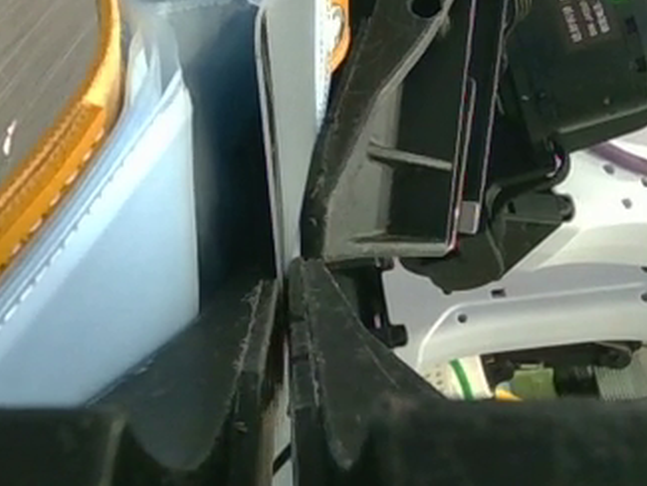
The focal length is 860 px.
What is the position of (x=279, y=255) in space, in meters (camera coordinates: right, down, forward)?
(-0.007, 0.002, 0.136)

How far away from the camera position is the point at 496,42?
9.60 inches

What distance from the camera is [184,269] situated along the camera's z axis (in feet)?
0.37

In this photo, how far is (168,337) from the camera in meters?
0.11

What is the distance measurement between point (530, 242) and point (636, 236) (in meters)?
0.07

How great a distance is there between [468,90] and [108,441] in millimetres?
207

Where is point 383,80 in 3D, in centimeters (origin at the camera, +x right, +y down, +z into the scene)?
(1.3, -3.7, 19.4)

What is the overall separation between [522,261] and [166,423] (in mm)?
352

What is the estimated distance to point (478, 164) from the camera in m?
0.24

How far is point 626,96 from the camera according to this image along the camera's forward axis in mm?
304

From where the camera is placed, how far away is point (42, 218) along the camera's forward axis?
0.300 feet

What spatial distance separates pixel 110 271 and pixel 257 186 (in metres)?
0.04

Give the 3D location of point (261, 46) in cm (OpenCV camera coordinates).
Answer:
(-0.9, -2.8, 12.2)

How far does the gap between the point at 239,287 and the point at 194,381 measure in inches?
1.52

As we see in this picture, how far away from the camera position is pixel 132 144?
10.2cm

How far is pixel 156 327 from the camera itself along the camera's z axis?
0.11 m

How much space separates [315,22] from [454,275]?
0.24 meters

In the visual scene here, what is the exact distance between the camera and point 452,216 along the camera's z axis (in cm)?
22.1
